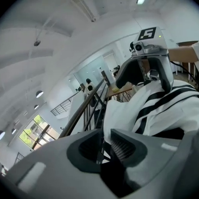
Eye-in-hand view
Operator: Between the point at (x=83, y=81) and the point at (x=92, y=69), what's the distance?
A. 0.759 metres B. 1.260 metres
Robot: B.
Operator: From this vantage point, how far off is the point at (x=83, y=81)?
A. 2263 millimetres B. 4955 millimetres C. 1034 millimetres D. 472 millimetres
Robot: B.
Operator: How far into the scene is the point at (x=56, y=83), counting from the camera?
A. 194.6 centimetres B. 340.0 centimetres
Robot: B.
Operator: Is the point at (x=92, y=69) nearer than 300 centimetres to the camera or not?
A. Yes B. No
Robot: B.
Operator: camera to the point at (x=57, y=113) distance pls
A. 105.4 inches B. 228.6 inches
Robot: B.
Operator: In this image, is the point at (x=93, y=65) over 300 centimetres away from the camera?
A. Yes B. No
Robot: A.
